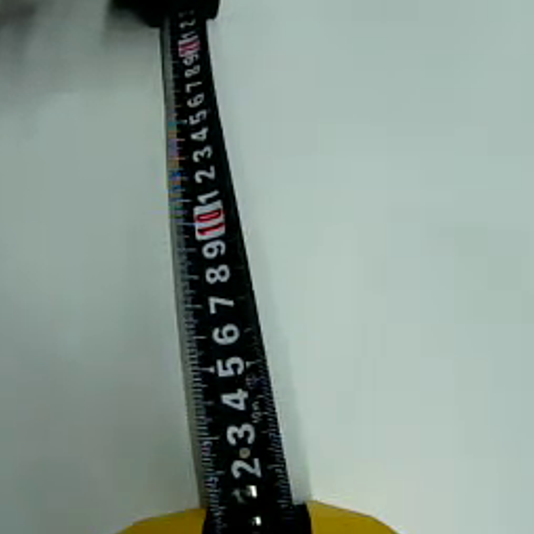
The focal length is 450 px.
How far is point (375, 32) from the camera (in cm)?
19.1
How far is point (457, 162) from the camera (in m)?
0.164
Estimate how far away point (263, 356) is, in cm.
12.1
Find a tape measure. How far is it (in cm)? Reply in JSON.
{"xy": [232, 402], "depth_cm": 11.7}
